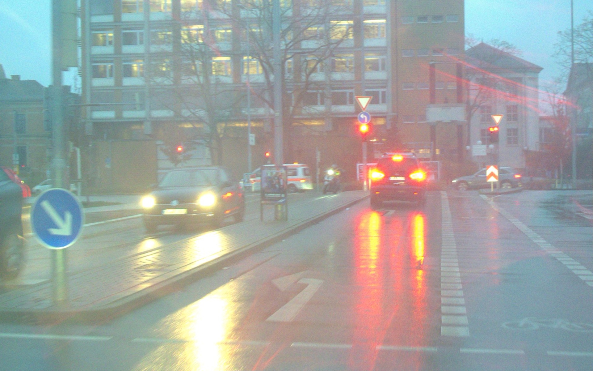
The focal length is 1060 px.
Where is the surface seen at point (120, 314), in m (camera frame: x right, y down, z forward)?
(-1.70, 1.29, 10.32)

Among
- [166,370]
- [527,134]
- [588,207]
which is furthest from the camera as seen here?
[527,134]

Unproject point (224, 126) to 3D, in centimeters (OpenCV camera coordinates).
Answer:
(-70, -54, 1061)

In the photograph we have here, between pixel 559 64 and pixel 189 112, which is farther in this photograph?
pixel 559 64

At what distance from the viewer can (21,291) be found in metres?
10.3

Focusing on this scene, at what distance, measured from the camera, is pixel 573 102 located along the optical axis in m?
42.6

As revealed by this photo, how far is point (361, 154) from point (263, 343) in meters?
41.1

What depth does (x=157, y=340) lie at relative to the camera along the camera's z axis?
1035 centimetres

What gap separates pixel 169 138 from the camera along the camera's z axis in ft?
34.3

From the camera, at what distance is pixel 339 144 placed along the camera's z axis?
51.3 meters

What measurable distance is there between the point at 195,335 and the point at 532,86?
34676 millimetres

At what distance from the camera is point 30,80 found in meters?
10.3

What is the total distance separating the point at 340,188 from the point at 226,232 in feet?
135

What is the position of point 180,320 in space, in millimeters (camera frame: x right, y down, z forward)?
(-1120, 1356, 10416)

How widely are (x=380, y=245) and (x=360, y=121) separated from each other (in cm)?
606

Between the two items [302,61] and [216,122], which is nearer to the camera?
[216,122]

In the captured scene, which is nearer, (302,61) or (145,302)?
(145,302)

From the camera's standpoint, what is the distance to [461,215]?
166ft

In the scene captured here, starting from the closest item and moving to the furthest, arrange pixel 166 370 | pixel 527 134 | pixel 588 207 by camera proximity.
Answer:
pixel 166 370 → pixel 588 207 → pixel 527 134

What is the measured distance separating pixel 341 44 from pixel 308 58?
1708 millimetres

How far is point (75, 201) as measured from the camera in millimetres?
10360

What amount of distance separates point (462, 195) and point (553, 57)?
32.6ft

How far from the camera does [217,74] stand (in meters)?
10.5
